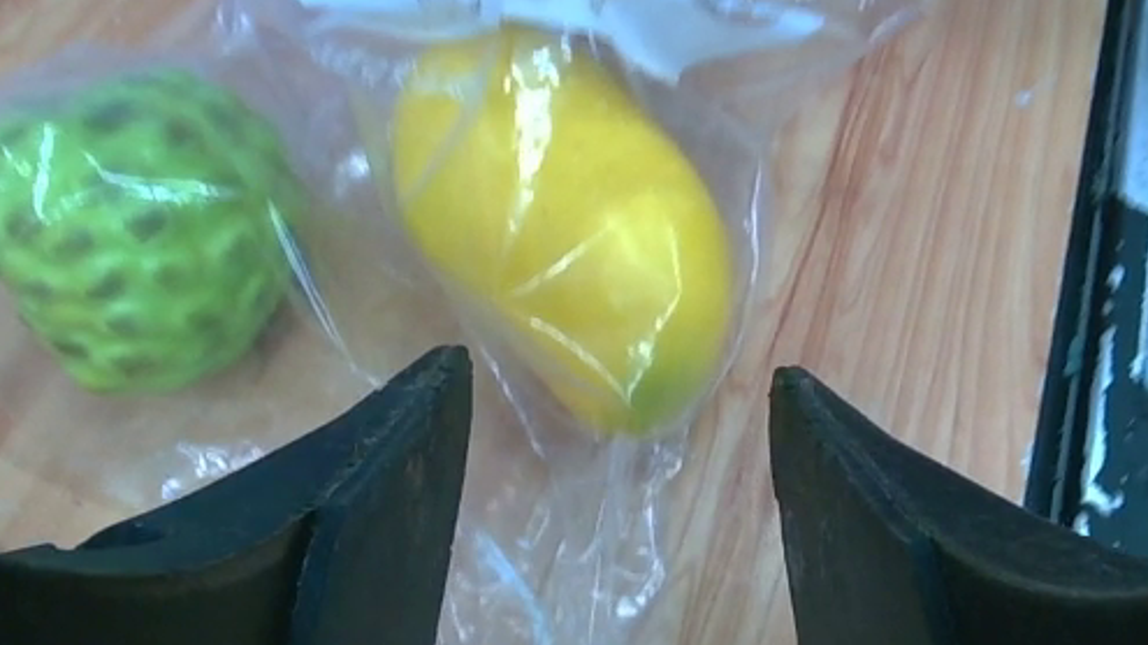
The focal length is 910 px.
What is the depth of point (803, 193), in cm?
26.2
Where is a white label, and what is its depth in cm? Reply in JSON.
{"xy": [666, 24], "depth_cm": 20.1}
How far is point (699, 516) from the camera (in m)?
0.223
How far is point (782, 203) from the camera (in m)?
0.261
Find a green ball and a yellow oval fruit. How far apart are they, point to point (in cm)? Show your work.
Green ball: at (135, 209), depth ≈ 19.2 cm
Yellow oval fruit: at (548, 198), depth ≈ 19.8 cm
Gap across the image ≈ 8.8 cm
Depth gap = 19.8 - 19.2 = 0.6 cm
Total distance = √(gap across the image² + depth gap²) = √(8.8² + 0.6²) = 8.8 cm
